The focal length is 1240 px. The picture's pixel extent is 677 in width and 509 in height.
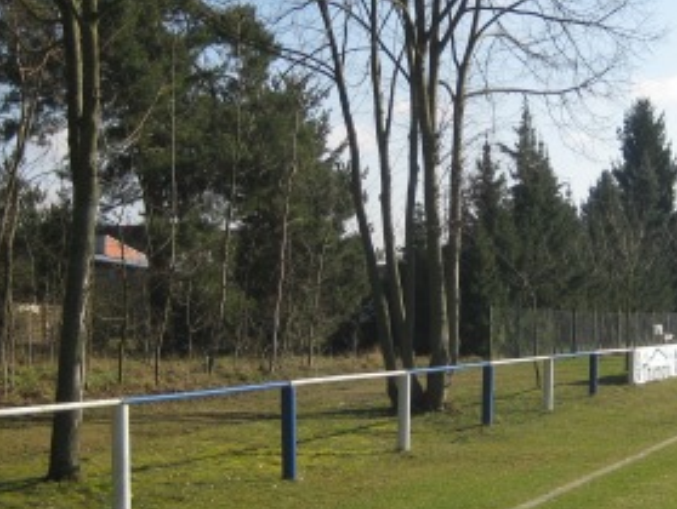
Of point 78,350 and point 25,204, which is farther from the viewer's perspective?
point 25,204

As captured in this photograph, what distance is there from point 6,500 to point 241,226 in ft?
95.9

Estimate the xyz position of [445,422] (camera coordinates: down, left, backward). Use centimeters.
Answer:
(275, -174, -2008)

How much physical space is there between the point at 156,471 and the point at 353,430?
223 inches

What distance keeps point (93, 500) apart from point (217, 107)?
27048 mm

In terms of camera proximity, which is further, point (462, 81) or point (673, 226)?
point (673, 226)

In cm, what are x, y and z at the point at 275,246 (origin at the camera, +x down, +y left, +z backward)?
(-26, 200, -3981)

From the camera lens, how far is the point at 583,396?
2530 centimetres

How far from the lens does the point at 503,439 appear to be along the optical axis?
17626 millimetres

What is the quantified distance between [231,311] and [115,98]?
7.93 metres

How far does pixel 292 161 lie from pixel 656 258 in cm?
2298

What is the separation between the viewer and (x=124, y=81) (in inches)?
1185

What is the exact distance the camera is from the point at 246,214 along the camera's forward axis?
39.2 metres

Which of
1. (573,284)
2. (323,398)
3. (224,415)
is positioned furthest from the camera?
(573,284)

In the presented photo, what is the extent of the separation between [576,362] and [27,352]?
1522 centimetres

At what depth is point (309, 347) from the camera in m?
36.9

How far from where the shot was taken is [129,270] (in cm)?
3248

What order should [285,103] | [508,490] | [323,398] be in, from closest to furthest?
[508,490], [323,398], [285,103]

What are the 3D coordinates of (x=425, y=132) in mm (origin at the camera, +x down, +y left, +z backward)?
(-2277, -1633, -23102)

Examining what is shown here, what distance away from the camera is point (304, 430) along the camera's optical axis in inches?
737

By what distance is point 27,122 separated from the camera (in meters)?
23.8

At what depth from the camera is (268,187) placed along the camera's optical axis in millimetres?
38712

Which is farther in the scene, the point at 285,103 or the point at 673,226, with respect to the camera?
the point at 673,226
